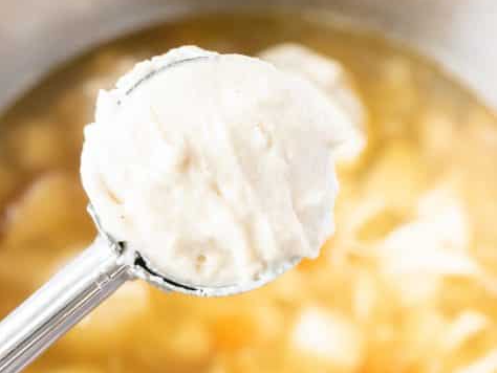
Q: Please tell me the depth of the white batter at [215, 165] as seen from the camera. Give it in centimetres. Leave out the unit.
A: 34.2
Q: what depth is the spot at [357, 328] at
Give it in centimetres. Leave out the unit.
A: 47.7
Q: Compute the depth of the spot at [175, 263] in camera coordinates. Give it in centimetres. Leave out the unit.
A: 34.1
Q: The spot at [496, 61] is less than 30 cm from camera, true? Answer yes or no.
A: no
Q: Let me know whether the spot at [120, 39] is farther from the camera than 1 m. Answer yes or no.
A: no
